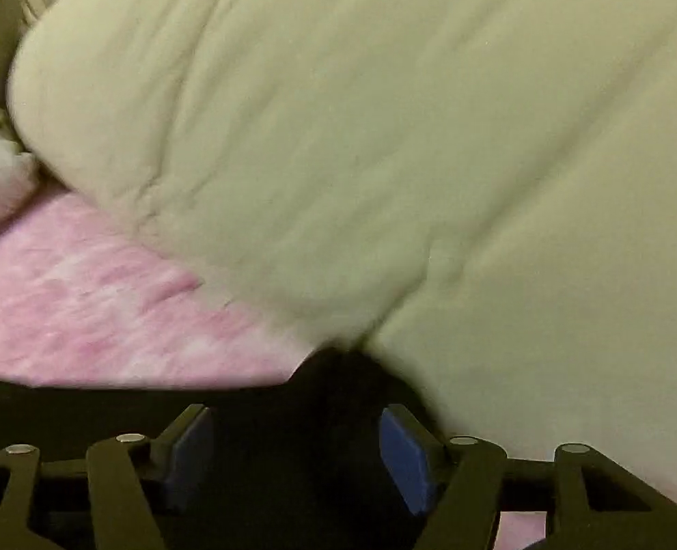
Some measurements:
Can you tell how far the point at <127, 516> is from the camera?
~2.5 inches
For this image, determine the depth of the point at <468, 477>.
~3.2 inches
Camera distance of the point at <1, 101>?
~23.9 inches
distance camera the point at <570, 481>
~3.0 inches
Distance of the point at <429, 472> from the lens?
~3.5 inches
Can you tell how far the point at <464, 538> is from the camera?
~2.4 inches
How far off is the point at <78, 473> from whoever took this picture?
~3.0 inches
